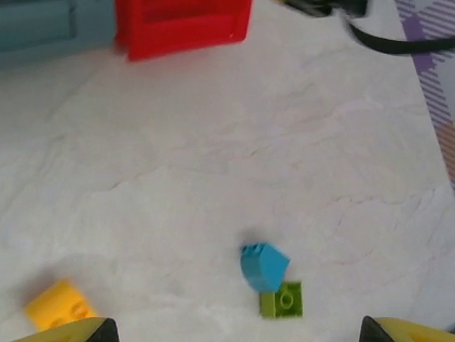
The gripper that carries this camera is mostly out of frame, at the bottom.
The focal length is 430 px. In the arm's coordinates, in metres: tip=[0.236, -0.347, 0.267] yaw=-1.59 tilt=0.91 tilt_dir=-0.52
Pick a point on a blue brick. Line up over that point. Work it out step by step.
Blue brick: at (263, 263)
Where the gripper would land: (50, 325)
Gap right in the image ~ 0.156 m
Gap up in the image ~ 0.047 m
Image right, in the arm's axes = (cos(yaw), sin(yaw)) = (cos(-1.59), sin(-1.59)) = (-0.019, -1.000)
Image up, in the arm's axes = (-sin(yaw), cos(yaw)) = (1.000, -0.019)
Move = gap right * image right + gap up * image up = 0.156 * (-0.019, -1.000) + 0.047 * (1.000, -0.019) = (0.044, -0.157) m
Target = tip + move = (0.236, -0.347) + (0.044, -0.157) = (0.280, -0.504) m
Length of the move = sqrt(0.044**2 + (-0.157)**2) = 0.163 m
Lined up before moving (within 0.02 m)? 0.163 >= 0.02, so no
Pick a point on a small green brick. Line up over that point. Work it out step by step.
Small green brick: at (283, 300)
Where the gripper would land: (50, 325)
Gap right in the image ~ 0.191 m
Gap up in the image ~ 0.019 m
Image right, in the arm's axes = (cos(yaw), sin(yaw)) = (cos(-1.59), sin(-1.59)) = (-0.019, -1.000)
Image up, in the arm's axes = (-sin(yaw), cos(yaw)) = (1.000, -0.019)
Move = gap right * image right + gap up * image up = 0.191 * (-0.019, -1.000) + 0.019 * (1.000, -0.019) = (0.015, -0.191) m
Target = tip + move = (0.236, -0.347) + (0.015, -0.191) = (0.251, -0.538) m
Length of the move = sqrt(0.015**2 + (-0.191)**2) = 0.192 m
Lined up before moving (within 0.02 m)? 0.192 >= 0.02, so no
